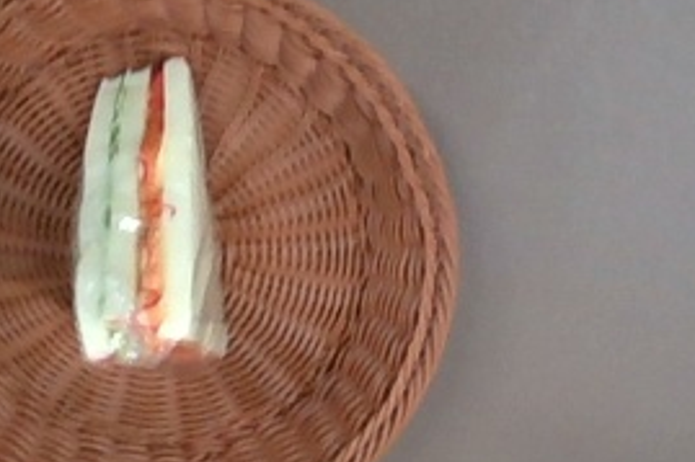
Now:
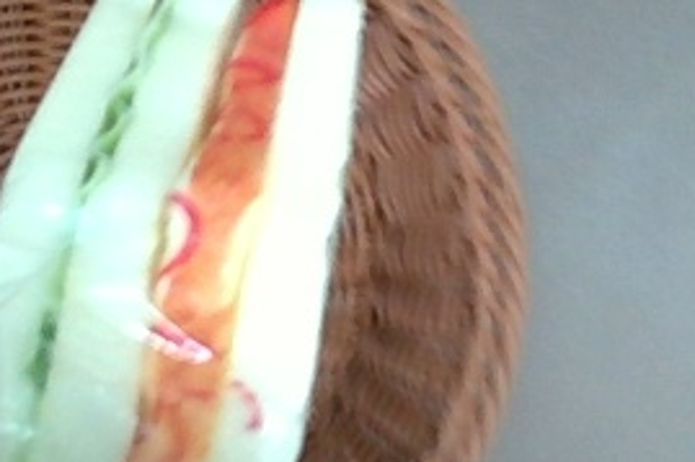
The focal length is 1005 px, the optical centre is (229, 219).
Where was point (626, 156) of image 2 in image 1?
[522, 108]
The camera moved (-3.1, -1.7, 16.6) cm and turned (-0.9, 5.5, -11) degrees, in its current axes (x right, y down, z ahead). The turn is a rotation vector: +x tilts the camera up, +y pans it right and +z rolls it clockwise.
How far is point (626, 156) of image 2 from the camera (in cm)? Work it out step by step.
Same point in image 1: (522, 108)
Lens distortion: small
With the camera's turn undone = (522, 108) rotated by (0.9, -5.5, 11) degrees = (438, 143)
Disparity in x = 438 - 626 = -188 px
Pixels from centre = 438 - 229 = 209 px
Depth = (focal length * move right - pixels from centre * move ahead) / disparity = (1005 * (-3.1) - 209 * 16.6) / (-188) = (-3115.5 - 3469.4) / (-188) = -6584.9 / (-188) = 35.0 cm
